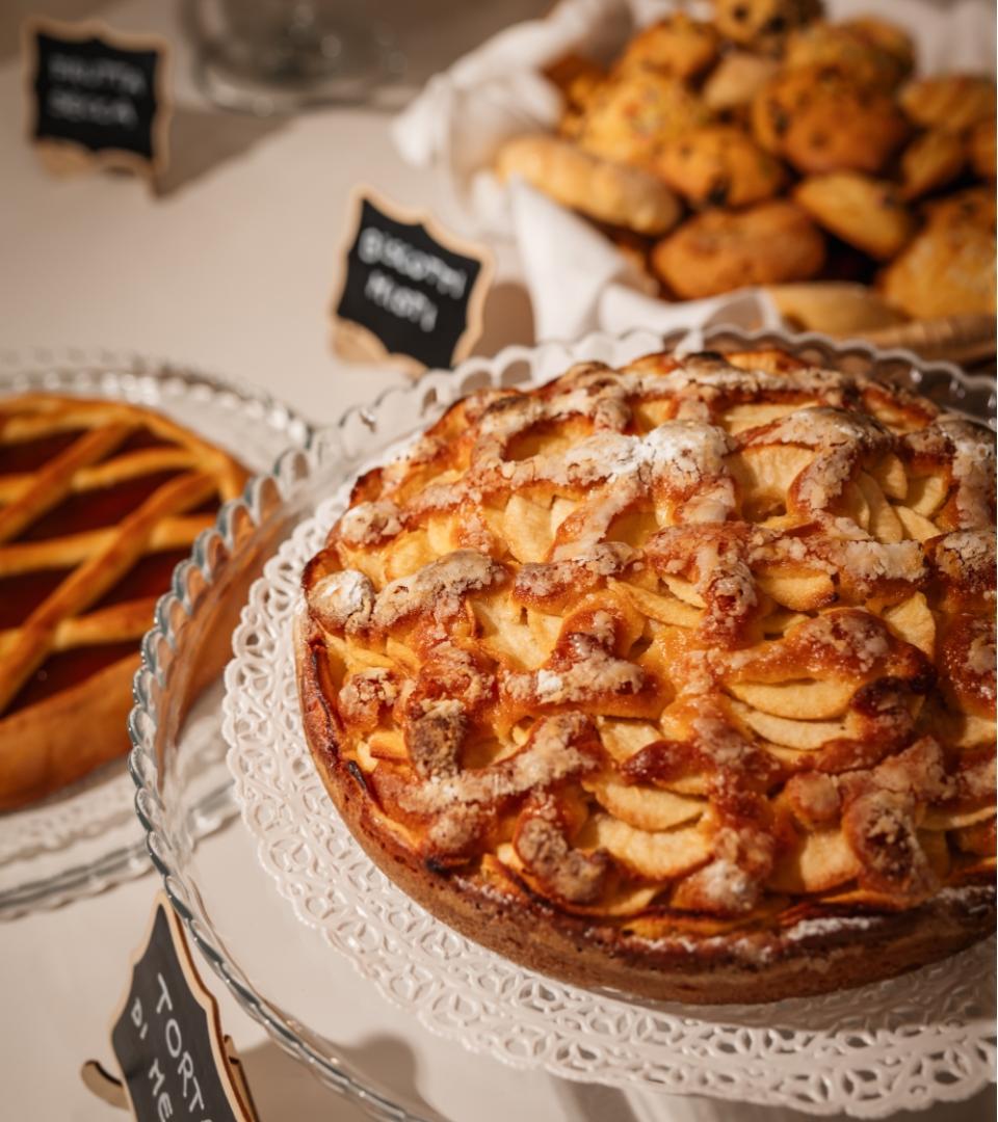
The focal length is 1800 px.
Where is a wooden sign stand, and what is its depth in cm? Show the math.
Position in the image: (406, 289)
Opposite edges: (362, 185), (440, 365)
Apparent size = √((440 - 362)² + (365 - 185)²) = 196 px
True size ≈ 9.8 cm
Distance from the camera = focal length · true size / apparent size = 1800 · 9.8 / 196 = 90.0 cm
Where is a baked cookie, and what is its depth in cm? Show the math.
Position in the image: (591, 183)
Opposite edges: (501, 150), (678, 219)
Apparent size = √((678 - 501)² + (219 - 150)²) = 190 px
True size ≈ 9.8 cm
Distance from the camera = focal length · true size / apparent size = 1800 · 9.8 / 190 = 92.8 cm
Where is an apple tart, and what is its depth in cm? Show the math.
Position in the image: (672, 675)
Opposite edges: (300, 619), (992, 726)
Apparent size = √((992 - 300)² + (726 - 619)²) = 700 px
True size ≈ 24.1 cm
Distance from the camera = focal length · true size / apparent size = 1800 · 24.1 / 700 = 62.0 cm
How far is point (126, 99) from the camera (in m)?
1.03
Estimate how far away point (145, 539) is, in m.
0.81
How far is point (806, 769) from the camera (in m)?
0.60
